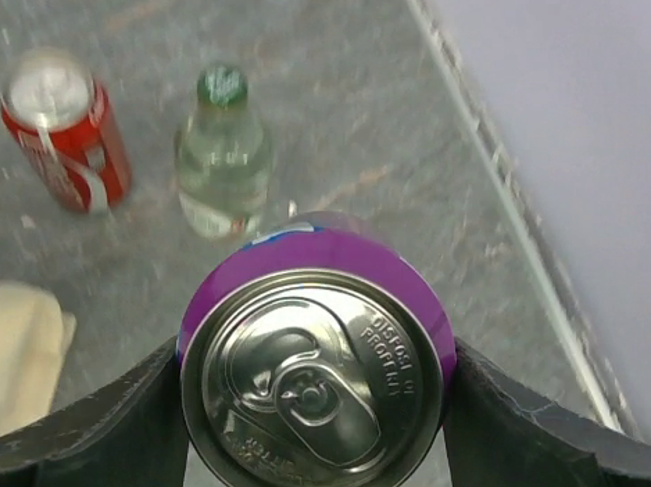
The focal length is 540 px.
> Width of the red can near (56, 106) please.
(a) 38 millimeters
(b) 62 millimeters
b
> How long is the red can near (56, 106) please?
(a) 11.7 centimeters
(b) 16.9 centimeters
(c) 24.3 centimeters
a
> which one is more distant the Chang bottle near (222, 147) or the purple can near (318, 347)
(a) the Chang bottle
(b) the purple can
a
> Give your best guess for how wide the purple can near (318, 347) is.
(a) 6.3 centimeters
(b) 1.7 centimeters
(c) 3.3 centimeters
a
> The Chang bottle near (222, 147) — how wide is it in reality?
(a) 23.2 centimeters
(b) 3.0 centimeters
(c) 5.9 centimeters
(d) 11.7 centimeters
c
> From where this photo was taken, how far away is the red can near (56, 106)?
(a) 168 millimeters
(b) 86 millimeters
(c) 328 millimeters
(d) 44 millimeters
c
